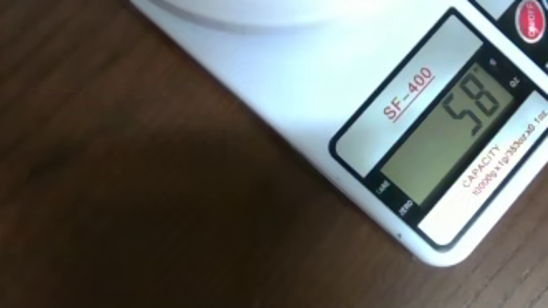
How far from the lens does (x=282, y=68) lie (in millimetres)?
186

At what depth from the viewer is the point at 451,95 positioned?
0.595 ft

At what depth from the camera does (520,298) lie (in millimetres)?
184

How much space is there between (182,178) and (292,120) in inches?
2.05

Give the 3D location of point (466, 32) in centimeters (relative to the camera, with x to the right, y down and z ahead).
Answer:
(6.8, -4.3, 18.3)

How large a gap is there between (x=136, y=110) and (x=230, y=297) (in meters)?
0.080

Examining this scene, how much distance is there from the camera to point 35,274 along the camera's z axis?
0.696 feet

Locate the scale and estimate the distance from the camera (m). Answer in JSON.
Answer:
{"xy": [315, 42], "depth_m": 0.186}

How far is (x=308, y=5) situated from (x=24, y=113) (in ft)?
0.398

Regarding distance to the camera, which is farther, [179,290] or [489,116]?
[179,290]

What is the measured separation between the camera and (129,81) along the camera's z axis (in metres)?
0.220

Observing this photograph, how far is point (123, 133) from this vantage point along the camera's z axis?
0.217 m

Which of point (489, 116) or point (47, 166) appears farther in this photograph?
point (47, 166)

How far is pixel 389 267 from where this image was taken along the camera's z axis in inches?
7.59

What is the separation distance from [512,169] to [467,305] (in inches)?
2.05

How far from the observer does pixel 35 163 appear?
220 mm

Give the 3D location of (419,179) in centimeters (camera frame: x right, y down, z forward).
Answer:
(5.0, 0.9, 17.9)

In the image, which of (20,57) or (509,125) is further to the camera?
(20,57)
